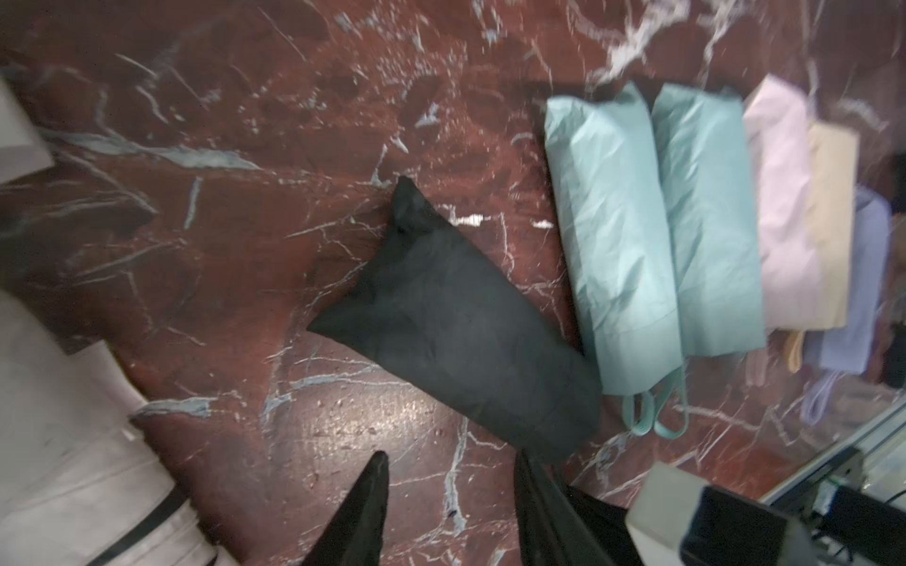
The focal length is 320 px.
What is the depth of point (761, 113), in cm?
22.6
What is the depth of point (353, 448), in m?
0.171
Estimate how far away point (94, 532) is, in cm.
10.8
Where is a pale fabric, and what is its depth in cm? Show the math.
Location: (775, 116)
Edge pixels: (772, 75), (794, 329)
Size in pixels = sqrt((794 - 772)**2 + (329 - 75)**2) = 255 px
True size ~ 18.3 cm
Distance from the camera = focal length * true size / size in pixels = 320 * 18.3 / 255 = 23.0 cm
